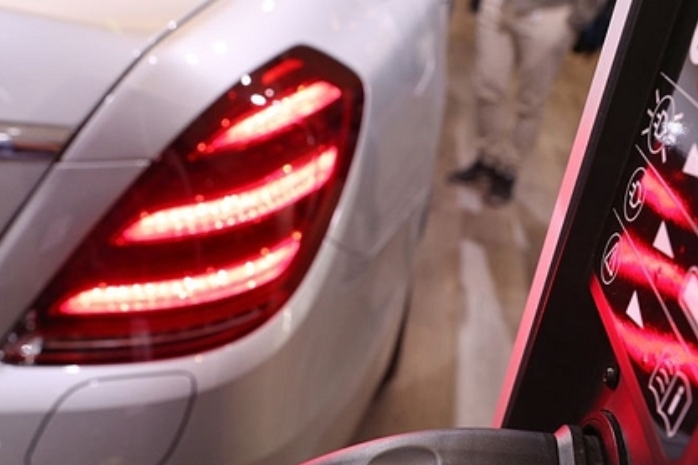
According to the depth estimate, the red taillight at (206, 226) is 0.954 m from the camera.
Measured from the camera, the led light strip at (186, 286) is 0.972 m away.
